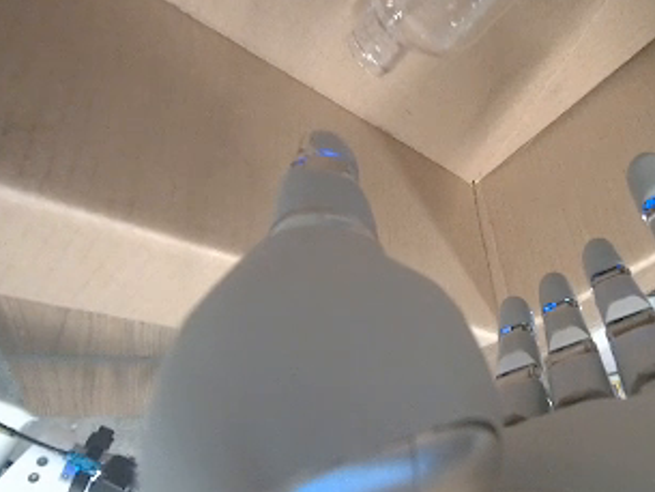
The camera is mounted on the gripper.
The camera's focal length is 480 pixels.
Operator: Report the depth value at the spot at (x=490, y=314). (Unit: centimetres) Tell me briefly.
Robot: The estimated depth of the spot at (x=490, y=314) from the camera is 31.7 cm.
Operator: Find the distance between the spot at (x=63, y=346) and the spot at (x=610, y=89). (Unit: centimetres) Tell me briefly.
Robot: As the crow flies, the spot at (x=63, y=346) to the spot at (x=610, y=89) is 59.9 cm.
Operator: Any idea how far the spot at (x=336, y=11) is from the spot at (x=490, y=314) (centimetres)? Tell me briefly.
Robot: Measured in 3D, the distance from the spot at (x=336, y=11) to the spot at (x=490, y=314) is 19.8 cm.
Operator: For this image, determine the depth of the spot at (x=621, y=181). (Unit: centimetres) Tell me briefly.
Robot: Seen from the camera, the spot at (x=621, y=181) lies at a depth of 27.0 cm.
Operator: Next, the distance between the spot at (x=220, y=16) and the spot at (x=80, y=329). (Unit: centimetres) Tell me briefly.
Robot: The straight-line distance between the spot at (x=220, y=16) and the spot at (x=80, y=329) is 40.0 cm.
Operator: From where this photo was taken, how far away is the spot at (x=610, y=89) (centimetres)? Tell me briefly.
Robot: The spot at (x=610, y=89) sits 29.4 cm from the camera.
